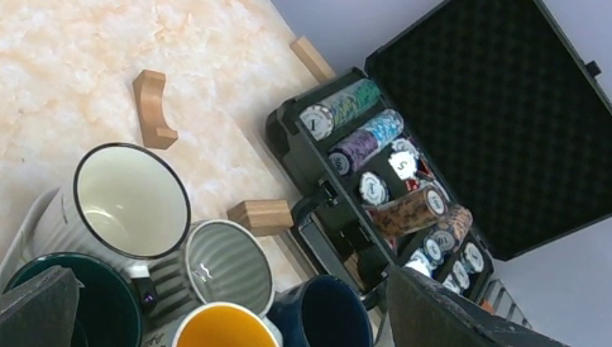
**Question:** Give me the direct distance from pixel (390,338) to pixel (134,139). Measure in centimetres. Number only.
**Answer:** 36.6

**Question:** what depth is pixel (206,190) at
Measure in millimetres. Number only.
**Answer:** 550

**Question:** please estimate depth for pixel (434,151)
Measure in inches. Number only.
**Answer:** 30.3

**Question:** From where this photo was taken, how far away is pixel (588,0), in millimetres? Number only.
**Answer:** 687

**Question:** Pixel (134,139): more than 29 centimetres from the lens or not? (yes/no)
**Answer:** Yes.

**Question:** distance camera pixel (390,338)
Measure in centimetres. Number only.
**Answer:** 63.9

